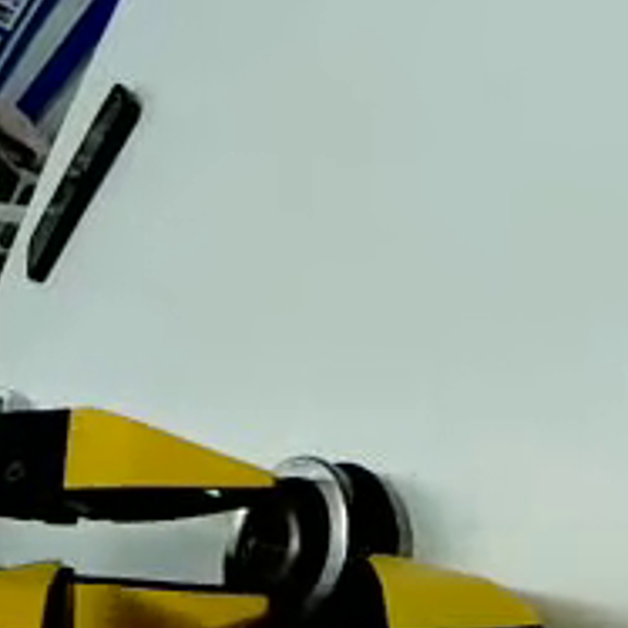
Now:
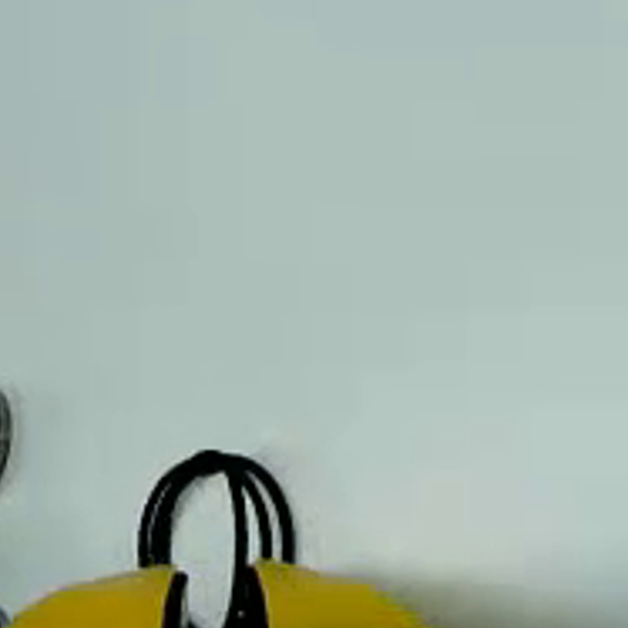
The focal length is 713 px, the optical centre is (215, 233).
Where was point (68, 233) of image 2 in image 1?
[576, 256]
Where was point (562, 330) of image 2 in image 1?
out of view
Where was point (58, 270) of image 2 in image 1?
[553, 318]
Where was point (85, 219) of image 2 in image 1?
[618, 244]
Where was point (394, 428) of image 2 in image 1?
out of view
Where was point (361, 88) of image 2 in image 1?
out of view
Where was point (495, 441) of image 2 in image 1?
out of view
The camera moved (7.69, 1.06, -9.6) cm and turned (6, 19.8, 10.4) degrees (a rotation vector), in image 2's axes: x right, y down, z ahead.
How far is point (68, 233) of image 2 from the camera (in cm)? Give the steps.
Match in image 1: (576, 256)
Lens distortion: too large to triangulate
Depth by eye ≈ 24.5 cm
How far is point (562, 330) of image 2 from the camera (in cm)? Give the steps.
Match in image 1: out of view, so can't triangulate
Depth by eye ≈ 10.9 cm
